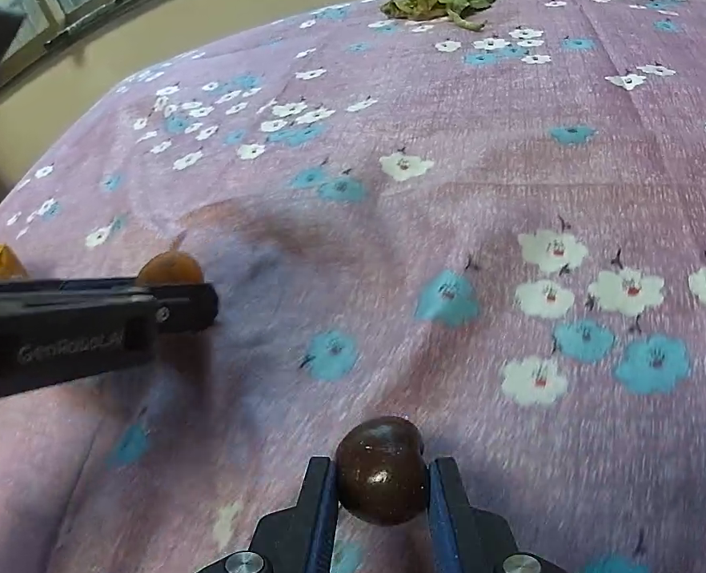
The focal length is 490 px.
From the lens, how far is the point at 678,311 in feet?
0.47

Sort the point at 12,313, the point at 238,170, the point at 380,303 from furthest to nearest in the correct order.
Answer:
the point at 238,170 → the point at 380,303 → the point at 12,313

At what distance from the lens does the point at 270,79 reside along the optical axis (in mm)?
419

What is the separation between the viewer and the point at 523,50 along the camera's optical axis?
1.053ft

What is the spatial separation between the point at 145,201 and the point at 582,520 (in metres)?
0.32

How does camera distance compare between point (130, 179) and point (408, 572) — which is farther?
point (130, 179)

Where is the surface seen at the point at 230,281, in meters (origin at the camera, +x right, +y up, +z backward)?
(-0.056, 0.003, -0.221)

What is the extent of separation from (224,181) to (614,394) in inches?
9.72

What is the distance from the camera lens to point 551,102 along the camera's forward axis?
0.26 m

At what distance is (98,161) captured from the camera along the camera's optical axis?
42.9cm

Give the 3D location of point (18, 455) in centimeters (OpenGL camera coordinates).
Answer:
(-16.8, -7.8, -19.3)

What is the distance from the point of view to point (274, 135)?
12.59 inches

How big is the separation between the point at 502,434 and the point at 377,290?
76 millimetres

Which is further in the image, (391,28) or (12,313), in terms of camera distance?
(391,28)

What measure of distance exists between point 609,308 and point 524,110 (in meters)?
0.15

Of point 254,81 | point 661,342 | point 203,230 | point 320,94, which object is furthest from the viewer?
point 254,81

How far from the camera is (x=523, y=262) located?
178mm

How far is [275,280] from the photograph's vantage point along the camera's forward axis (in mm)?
210

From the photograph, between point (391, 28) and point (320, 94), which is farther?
point (391, 28)

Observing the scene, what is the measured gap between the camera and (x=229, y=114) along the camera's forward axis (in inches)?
15.11

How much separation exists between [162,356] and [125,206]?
0.18 meters

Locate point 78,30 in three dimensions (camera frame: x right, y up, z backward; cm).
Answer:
(-83.9, 80.9, -119.5)

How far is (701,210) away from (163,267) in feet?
0.74
